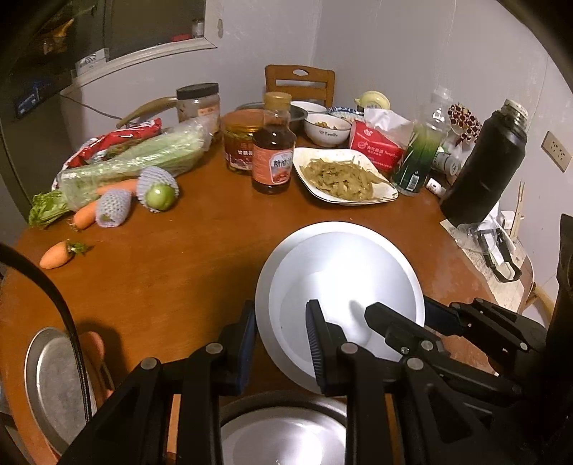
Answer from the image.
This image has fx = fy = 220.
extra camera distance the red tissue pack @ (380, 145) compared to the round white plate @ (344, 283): 21.5 cm.
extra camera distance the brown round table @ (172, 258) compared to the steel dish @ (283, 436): 13.8 cm.
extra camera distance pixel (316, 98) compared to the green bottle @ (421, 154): 72.5 cm.
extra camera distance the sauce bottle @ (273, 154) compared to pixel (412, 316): 15.3 cm.
